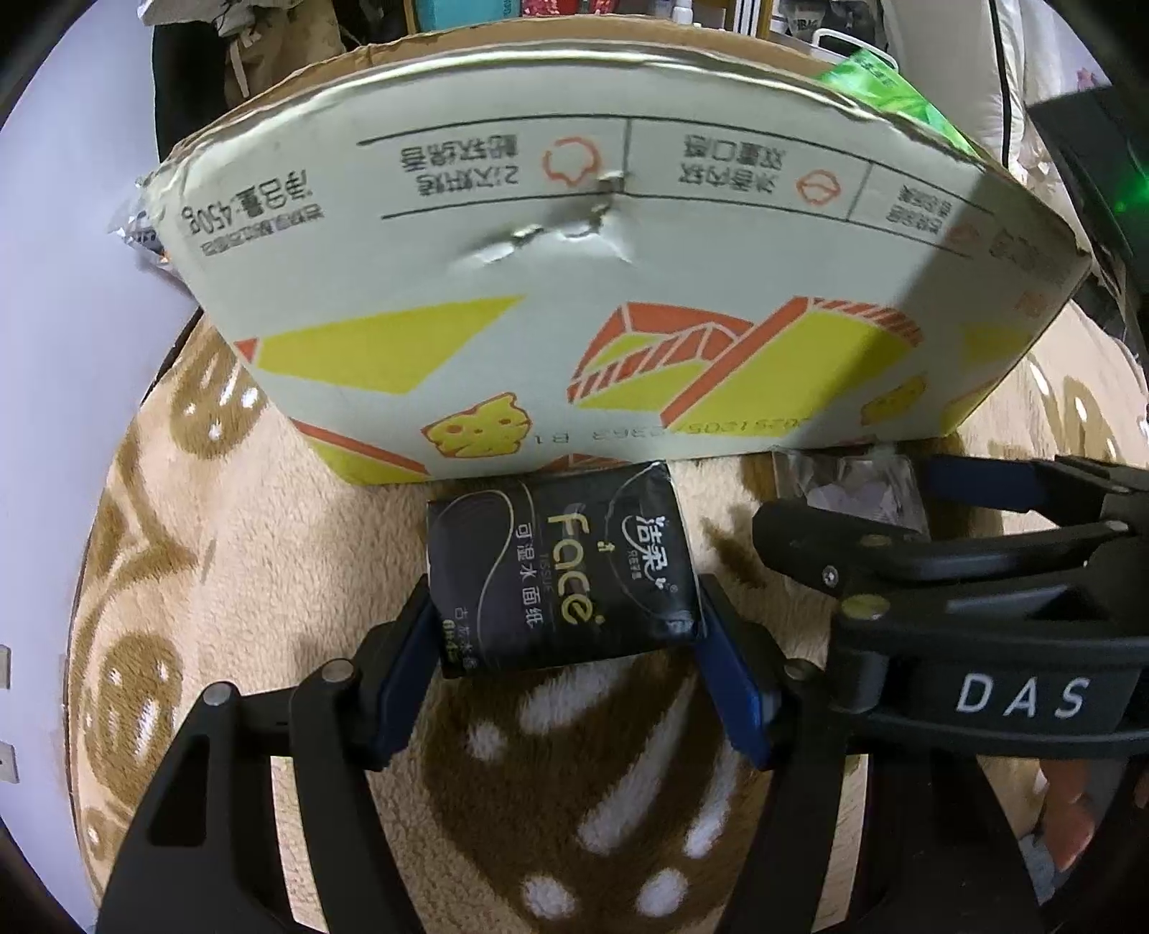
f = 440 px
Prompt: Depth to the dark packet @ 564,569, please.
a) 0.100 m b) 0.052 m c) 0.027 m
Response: a) 0.100 m

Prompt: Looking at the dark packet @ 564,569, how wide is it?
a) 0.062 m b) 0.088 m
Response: a) 0.062 m

